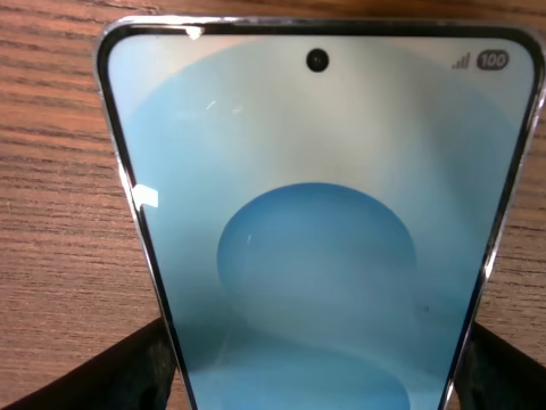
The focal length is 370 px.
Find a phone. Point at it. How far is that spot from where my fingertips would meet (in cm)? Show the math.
Where the fingertips would meet: at (316, 336), depth ≈ 9.5 cm
Phone: at (321, 137), depth ≈ 6.2 cm
Ahead = object depth − fingertip depth = 6.2 − 9.5 = -3.3 cm
Right of the fingertips ≈ 0.1 cm
Down from the fingertips ≈ -4.5 cm
Distance = √(ahead² + right² + down²) = √((-3.3)² + 0.1² + (-4.5)²) = 5.6 cm
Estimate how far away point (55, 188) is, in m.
0.08
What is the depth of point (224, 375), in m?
0.09
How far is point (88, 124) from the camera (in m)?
0.07
